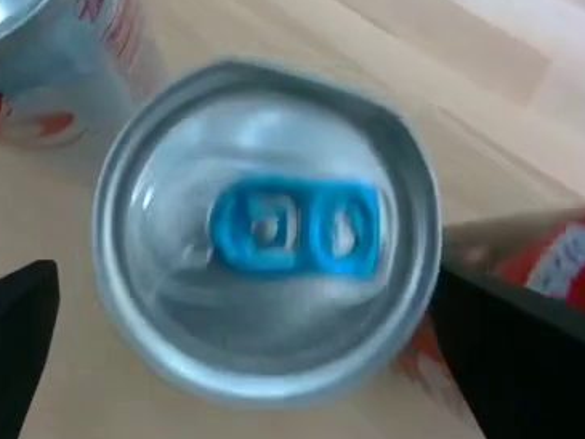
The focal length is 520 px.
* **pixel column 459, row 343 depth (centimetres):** 10.3
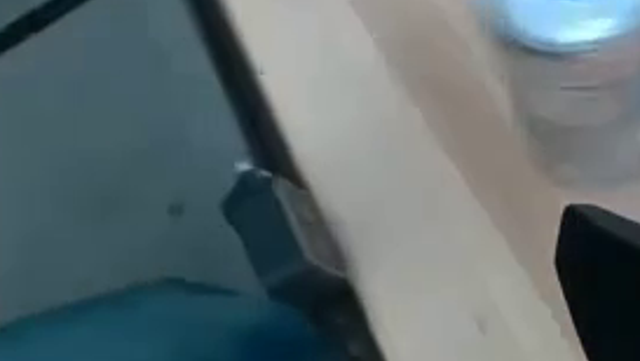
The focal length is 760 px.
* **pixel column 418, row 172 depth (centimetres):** 36.3
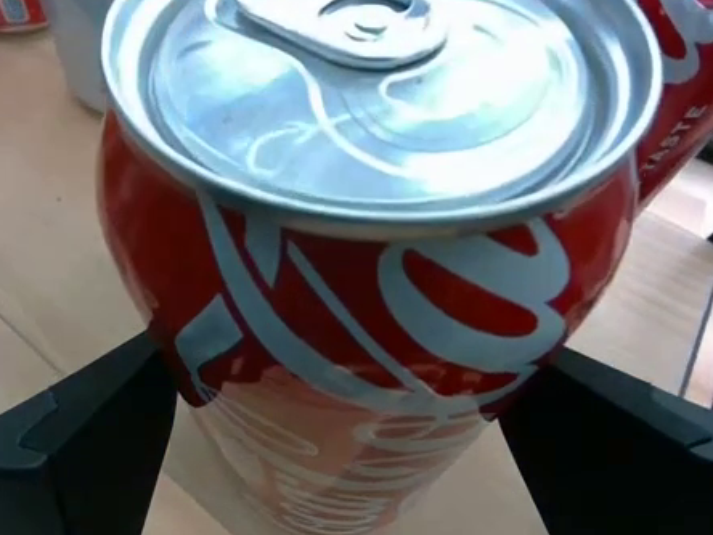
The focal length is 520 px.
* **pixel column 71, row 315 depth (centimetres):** 15.5
